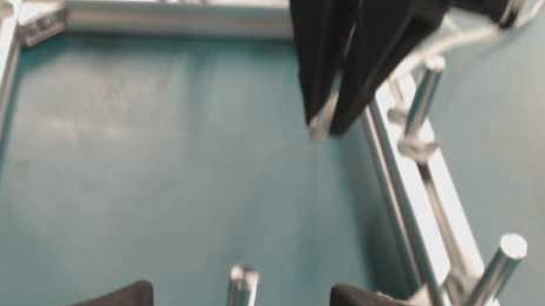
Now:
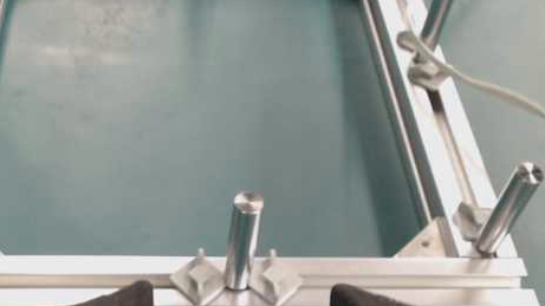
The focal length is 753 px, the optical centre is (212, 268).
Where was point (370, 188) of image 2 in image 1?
[363, 255]
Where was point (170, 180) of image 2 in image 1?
[170, 248]
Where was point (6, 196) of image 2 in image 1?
[11, 265]
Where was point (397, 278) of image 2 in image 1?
out of view
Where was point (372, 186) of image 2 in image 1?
[365, 253]
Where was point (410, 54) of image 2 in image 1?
[400, 128]
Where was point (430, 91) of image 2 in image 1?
[420, 164]
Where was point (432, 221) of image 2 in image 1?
[422, 286]
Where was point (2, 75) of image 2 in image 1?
[9, 147]
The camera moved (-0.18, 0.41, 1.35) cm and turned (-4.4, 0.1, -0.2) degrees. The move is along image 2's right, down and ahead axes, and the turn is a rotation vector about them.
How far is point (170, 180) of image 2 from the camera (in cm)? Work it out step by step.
In image 1: (170, 248)
Lens distortion: small
Corrected for the turn = (170, 248) rotated by (4.4, -0.1, 0.2) degrees = (169, 190)
Disparity in y = 190 − 180 = 10 px
Pixels from centre = 190 − 268 = -78 px
Depth = (focal length × move down − pixels from centre × move ahead) ÷ disparity = (753 × 0.41 − (-78) × 1.35) ÷ 10 = (308.73 − (-105.3)) ÷ 10 = 414.03 ÷ 10 = 41.4 cm
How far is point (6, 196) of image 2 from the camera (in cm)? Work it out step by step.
In image 1: (11, 265)
Lens distortion: small
Corrected for the turn = (11, 265) rotated by (4.4, -0.1, 0.2) degrees = (9, 206)
Disparity in y = 206 − 196 = 10 px
Pixels from centre = 206 − 268 = -62 px
Depth = (focal length × move down − pixels from centre × move ahead) ÷ disparity = (753 × 0.41 − (-62) × 1.35) ÷ 10 = (308.73 − (-83.7)) ÷ 10 = 392.43 ÷ 10 = 39.2 cm
